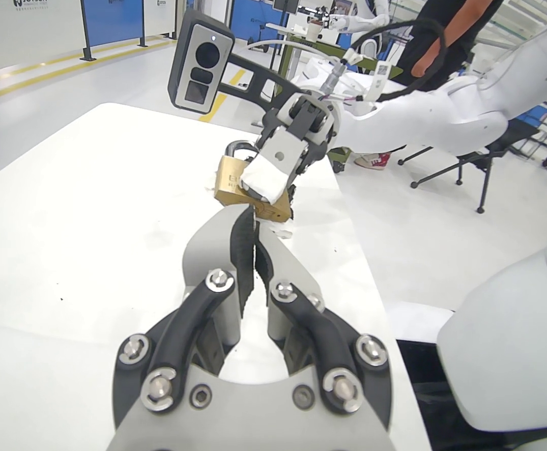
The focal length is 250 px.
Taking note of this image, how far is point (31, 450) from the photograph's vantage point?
14.3 cm

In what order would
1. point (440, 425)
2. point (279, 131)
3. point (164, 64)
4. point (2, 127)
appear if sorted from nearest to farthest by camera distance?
point (279, 131) → point (440, 425) → point (2, 127) → point (164, 64)

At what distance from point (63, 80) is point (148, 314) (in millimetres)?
2971

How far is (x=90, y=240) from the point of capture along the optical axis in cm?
28.7

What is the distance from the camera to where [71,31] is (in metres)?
2.229

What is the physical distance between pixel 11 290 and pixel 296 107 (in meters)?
0.322

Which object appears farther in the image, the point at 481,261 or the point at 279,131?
the point at 481,261

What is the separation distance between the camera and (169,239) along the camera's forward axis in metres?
0.324

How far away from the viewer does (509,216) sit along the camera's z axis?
241.1 centimetres

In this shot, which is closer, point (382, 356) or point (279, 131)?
point (382, 356)

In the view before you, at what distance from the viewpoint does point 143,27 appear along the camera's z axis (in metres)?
3.372

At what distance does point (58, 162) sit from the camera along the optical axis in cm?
36.8

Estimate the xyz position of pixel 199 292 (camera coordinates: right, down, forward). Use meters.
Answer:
(-0.025, 0.023, 0.081)

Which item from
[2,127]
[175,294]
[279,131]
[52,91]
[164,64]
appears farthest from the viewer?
[164,64]

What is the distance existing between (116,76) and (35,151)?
287.4 cm

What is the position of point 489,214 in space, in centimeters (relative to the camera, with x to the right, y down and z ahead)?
(203.8, -10.6, 230.8)

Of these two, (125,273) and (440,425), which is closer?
(125,273)

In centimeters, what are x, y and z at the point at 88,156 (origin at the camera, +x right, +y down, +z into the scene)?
(-32.6, -12.1, 40.0)

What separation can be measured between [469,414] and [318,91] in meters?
0.432

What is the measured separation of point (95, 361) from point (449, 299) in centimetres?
161.8

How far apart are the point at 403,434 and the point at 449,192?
2758mm

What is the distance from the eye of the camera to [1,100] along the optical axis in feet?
5.121

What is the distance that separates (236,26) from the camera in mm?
4591
